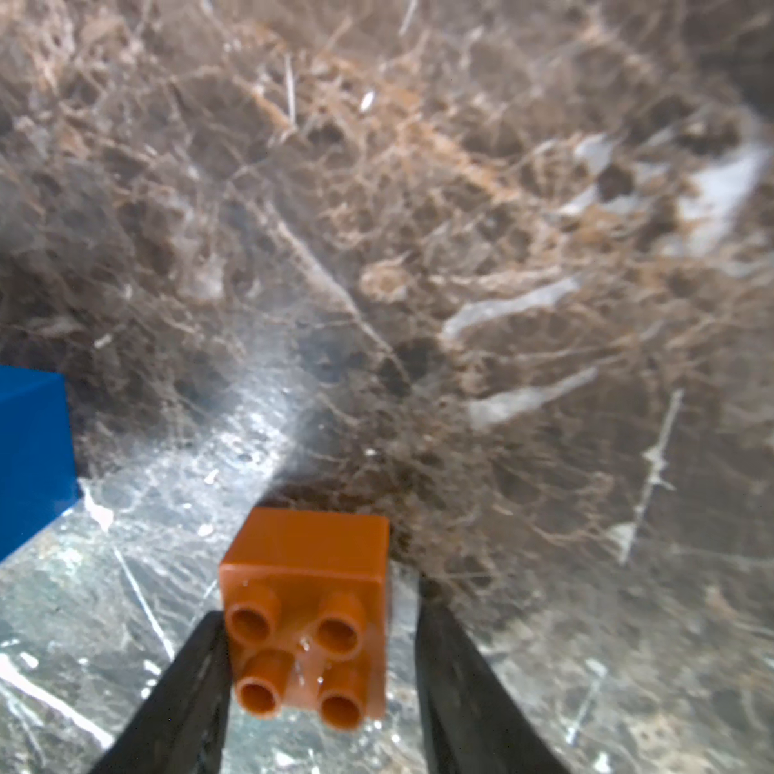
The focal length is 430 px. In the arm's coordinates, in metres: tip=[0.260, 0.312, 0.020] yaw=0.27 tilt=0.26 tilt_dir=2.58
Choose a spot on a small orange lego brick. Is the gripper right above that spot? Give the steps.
Small orange lego brick: at (307, 604)
Where the gripper would land: (330, 632)
Error right in the picture ≈ -0.003 m
Error up in the picture ≈ 0.016 m
Picture right, in the arm's axes = (cos(yaw), sin(yaw)) = (cos(0.27), sin(0.27)) = (0.964, 0.267)
Picture up, in the arm's axes = (-sin(yaw), cos(yaw)) = (-0.267, 0.964)
Move = error right × picture right + error up × picture up = -0.003 × (0.964, 0.267) + 0.016 × (-0.267, 0.964) = (-0.007, 0.015) m
New position = tip + move = (0.260, 0.312) + (-0.007, 0.015) = (0.253, 0.327) m
Distance to move = √((-0.007)² + 0.015²) = 0.017 m
Lined up (within 0.02 m)? 0.017 < 0.02, so yes
